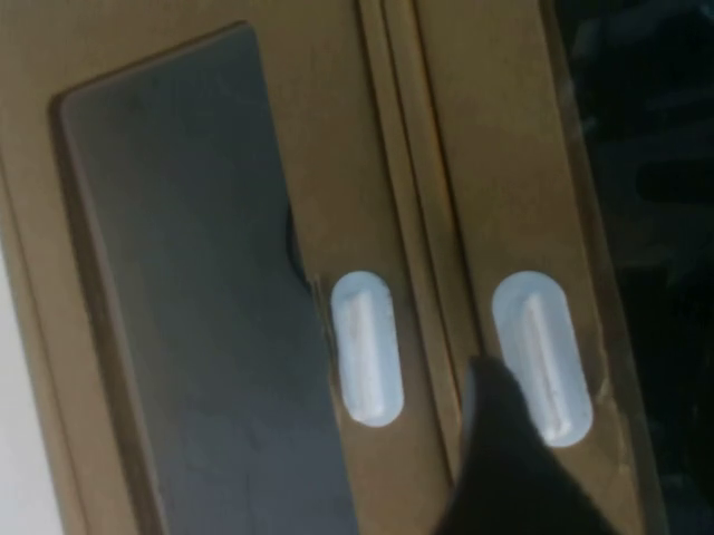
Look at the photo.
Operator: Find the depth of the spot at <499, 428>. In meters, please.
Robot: around 0.078 m
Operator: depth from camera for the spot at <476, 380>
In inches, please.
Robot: around 3.7 in
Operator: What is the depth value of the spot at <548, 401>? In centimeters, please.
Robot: around 8.8 cm
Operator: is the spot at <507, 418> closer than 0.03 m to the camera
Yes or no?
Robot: no
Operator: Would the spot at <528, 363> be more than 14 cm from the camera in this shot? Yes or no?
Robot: no
